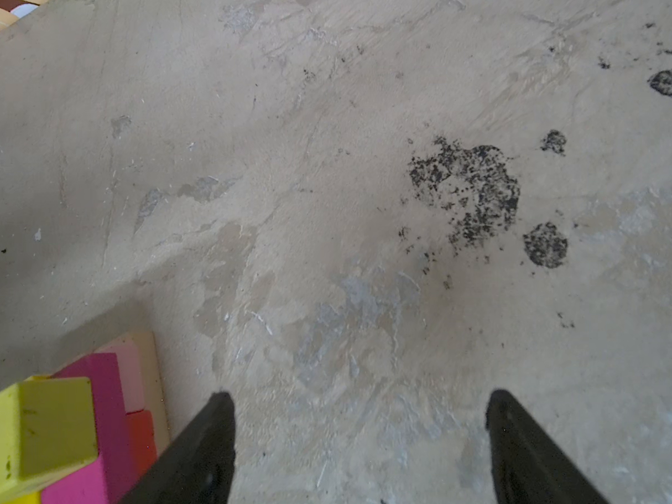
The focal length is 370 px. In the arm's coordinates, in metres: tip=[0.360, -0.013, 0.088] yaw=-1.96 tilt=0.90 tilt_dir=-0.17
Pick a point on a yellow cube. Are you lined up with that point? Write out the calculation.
Yellow cube: at (25, 439)
Going straight down, the gripper lands at: (402, 395)
Error right in the image ≈ -0.113 m
Error up in the image ≈ -0.009 m
Image right, in the arm's axes = (cos(yaw), sin(yaw)) = (cos(-1.96), sin(-1.96)) = (-0.379, -0.925)
Image up, in the arm's axes = (-sin(yaw), cos(yaw)) = (0.925, -0.379)
Move = error right × image right + error up × image up = -0.113 × (-0.379, -0.925) + (-0.009) × (0.925, -0.379) = (0.035, 0.108) m
Target = tip + move = (0.360, -0.013) + (0.035, 0.108) = (0.395, 0.095) m
Distance to move = √(0.035² + 0.108²) = 0.114 m
Lined up (within 0.02 m)? 0.114 ≥ 0.02, so no
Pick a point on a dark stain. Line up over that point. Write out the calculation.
Dark stain: at (545, 240)
Going straight down, the gripper lands at: (402, 395)
Error right in the image ≈ 0.069 m
Error up in the image ≈ 0.059 m
Image right, in the arm's axes = (cos(yaw), sin(yaw)) = (cos(-1.96), sin(-1.96)) = (-0.379, -0.925)
Image up, in the arm's axes = (-sin(yaw), cos(yaw)) = (0.925, -0.379)
Move = error right × image right + error up × image up = 0.069 × (-0.379, -0.925) + 0.059 × (0.925, -0.379) = (0.028, -0.086) m
Target = tip + move = (0.360, -0.013) + (0.028, -0.086) = (0.388, -0.099) m
Distance to move = √(0.028² + (-0.086)²) = 0.090 m
Lined up before the move (within 0.02 m)? 0.090 ≥ 0.02, so no
